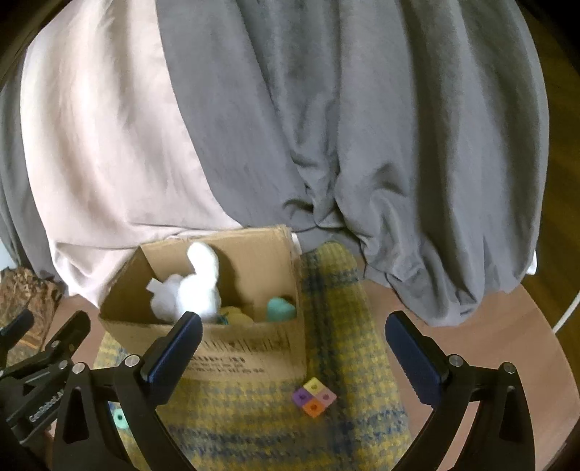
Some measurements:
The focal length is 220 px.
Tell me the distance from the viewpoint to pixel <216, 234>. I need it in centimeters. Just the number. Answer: 29.1
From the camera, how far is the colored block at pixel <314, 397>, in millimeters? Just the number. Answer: 225
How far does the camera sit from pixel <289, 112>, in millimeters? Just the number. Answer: 285
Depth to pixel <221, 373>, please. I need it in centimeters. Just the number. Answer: 23.3
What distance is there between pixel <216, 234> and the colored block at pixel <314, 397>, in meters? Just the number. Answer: 0.245
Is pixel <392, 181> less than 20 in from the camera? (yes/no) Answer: yes
